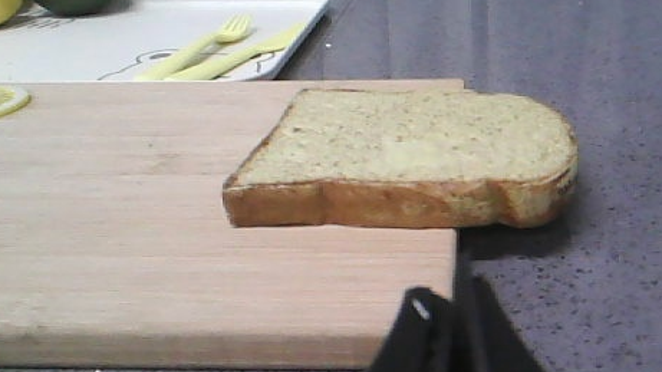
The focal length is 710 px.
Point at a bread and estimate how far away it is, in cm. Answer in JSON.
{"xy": [381, 160], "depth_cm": 29.5}
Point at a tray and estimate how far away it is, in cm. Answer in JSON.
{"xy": [40, 46], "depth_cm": 57.7}
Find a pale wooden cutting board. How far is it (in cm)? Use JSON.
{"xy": [117, 264], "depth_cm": 26.3}
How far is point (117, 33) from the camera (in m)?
0.604
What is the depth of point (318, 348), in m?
0.227
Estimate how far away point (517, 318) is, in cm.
25.3
